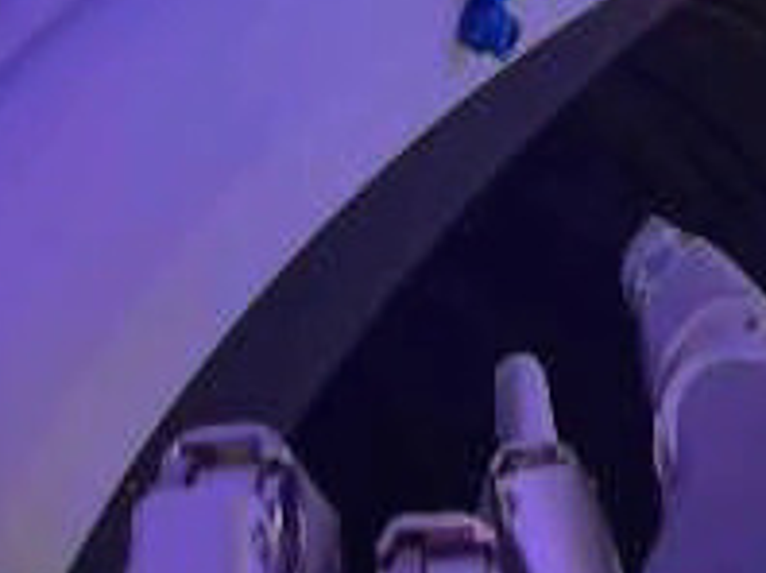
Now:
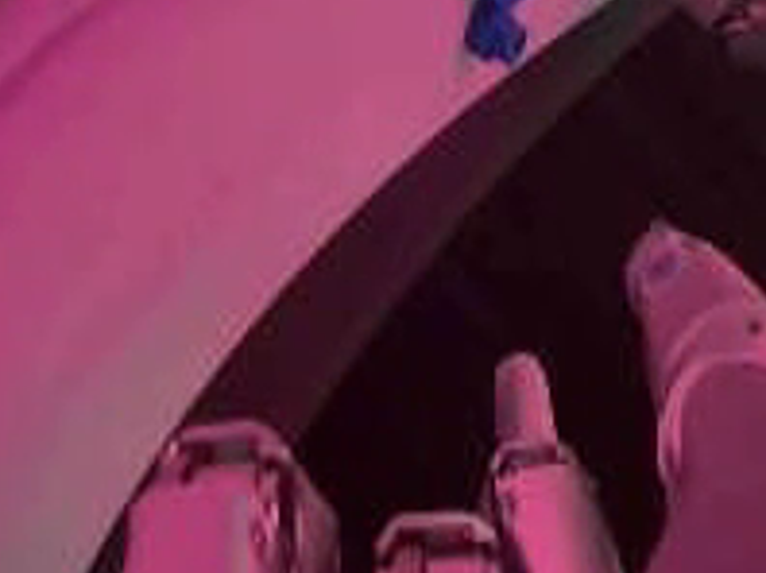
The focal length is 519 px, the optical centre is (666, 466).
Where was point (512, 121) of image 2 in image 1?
[508, 117]
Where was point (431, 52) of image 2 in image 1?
[425, 44]
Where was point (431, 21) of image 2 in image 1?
[425, 13]
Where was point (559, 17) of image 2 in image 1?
[553, 12]
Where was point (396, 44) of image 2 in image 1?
[390, 35]
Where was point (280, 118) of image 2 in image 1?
[275, 105]
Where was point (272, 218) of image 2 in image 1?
[266, 205]
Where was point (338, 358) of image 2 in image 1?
[332, 349]
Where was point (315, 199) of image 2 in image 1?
[309, 187]
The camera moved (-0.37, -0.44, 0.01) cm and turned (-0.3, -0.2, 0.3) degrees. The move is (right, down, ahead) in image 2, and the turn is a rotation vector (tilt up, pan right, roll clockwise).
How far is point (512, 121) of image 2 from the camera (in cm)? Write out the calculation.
In image 1: (508, 117)
Lens distortion: too large to triangulate
Depth ≈ 29.3 cm
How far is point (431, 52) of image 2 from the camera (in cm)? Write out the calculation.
In image 1: (425, 44)
Lens distortion: too large to triangulate
Depth ≈ 16.2 cm
